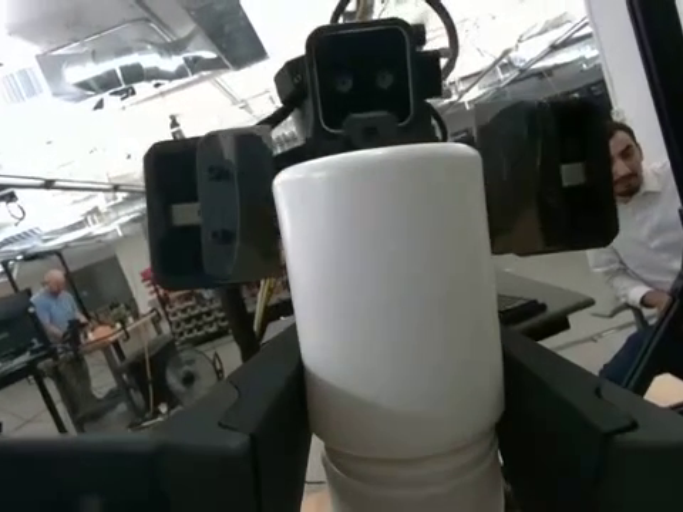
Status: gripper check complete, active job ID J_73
Is the bottle at pixel (382, 286) less than 0.16 metres from the camera?
yes
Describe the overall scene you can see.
A white cylindrical object is held up close between dark gripper fingers, with black robotic hardware behind it. The setting looks like a workshop or lab with exposed ceiling ducts. One person is standing at the left in the background and another is seated at the right.
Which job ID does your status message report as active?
The active job ID is J_73.
Check whether the distance from the camera to the point at (97, 359) exceeds 5.8 metres.
no
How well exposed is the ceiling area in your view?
Overexposed and washed out
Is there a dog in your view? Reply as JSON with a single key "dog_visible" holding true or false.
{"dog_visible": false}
